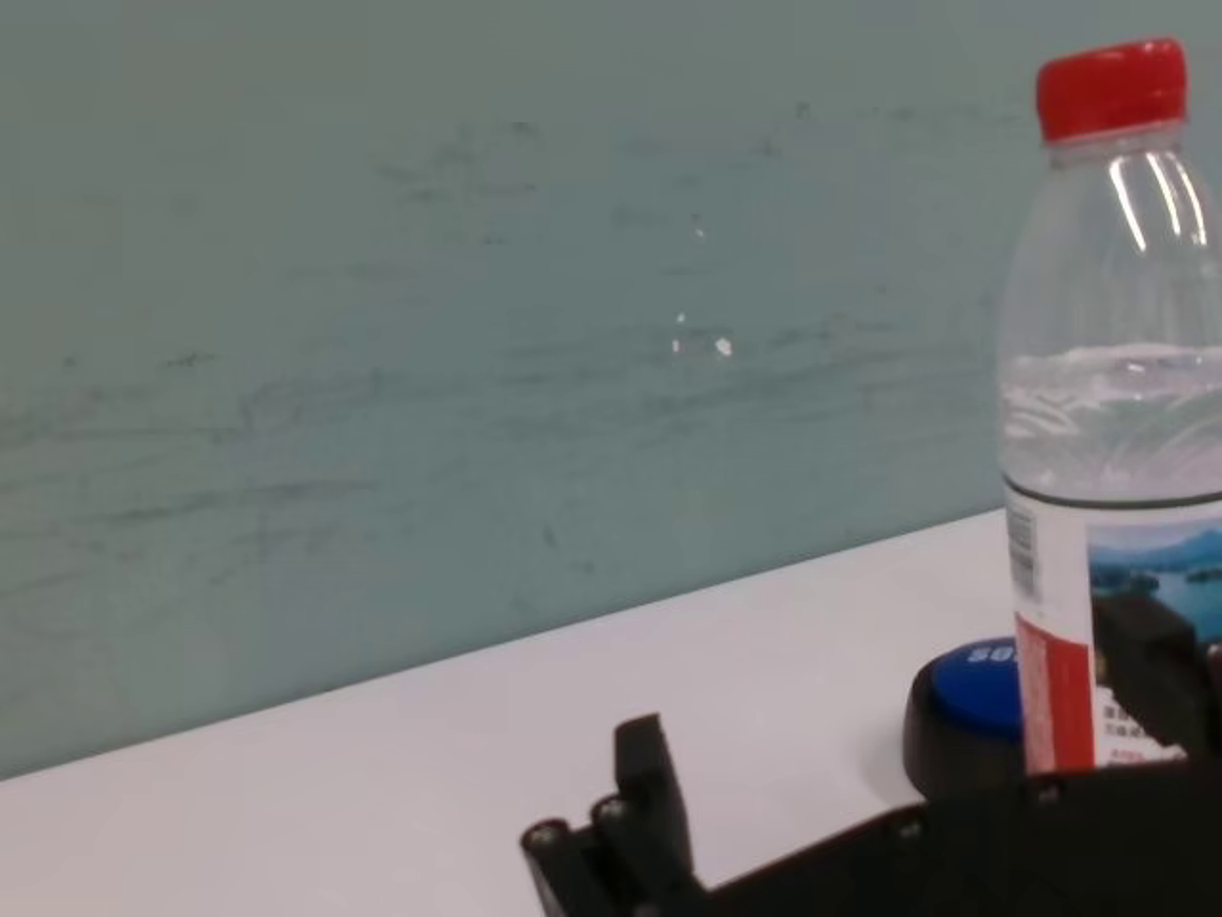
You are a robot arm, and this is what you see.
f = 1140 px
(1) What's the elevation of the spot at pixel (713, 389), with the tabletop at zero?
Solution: 10.2 cm
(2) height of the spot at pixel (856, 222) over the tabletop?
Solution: 17.3 cm
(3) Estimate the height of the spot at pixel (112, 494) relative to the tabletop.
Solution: 11.2 cm
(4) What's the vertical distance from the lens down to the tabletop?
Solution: 21.9 cm
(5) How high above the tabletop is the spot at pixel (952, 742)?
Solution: 2.8 cm
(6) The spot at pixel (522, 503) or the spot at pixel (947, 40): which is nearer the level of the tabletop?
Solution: The spot at pixel (522, 503)
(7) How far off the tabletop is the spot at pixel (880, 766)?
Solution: 0.0 cm
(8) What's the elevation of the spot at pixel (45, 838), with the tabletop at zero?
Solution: 0.0 cm
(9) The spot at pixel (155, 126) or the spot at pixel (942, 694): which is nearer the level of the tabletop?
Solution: The spot at pixel (942, 694)
